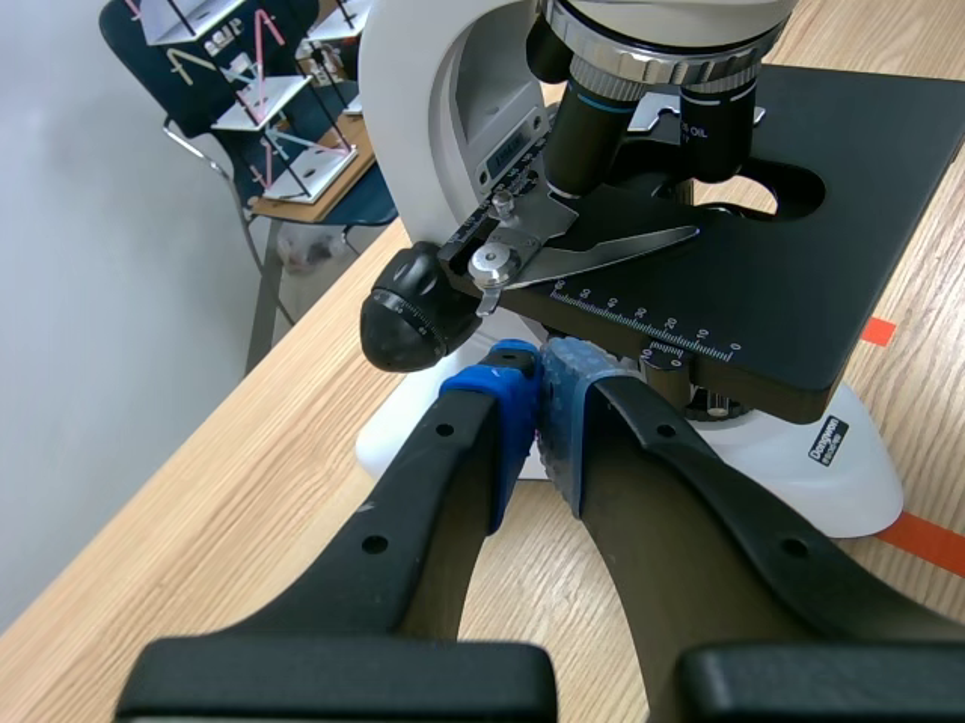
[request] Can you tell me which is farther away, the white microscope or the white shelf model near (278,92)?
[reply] The white shelf model.
